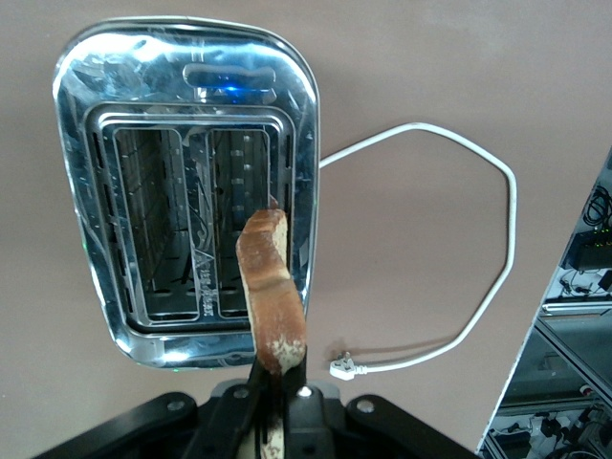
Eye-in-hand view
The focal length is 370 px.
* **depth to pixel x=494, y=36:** 38.9 cm
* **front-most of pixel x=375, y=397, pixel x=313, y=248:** Pixel x=375, y=397
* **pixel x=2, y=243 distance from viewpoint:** 40.8 cm
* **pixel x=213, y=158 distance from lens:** 22.8 cm
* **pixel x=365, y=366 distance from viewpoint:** 56.7 cm
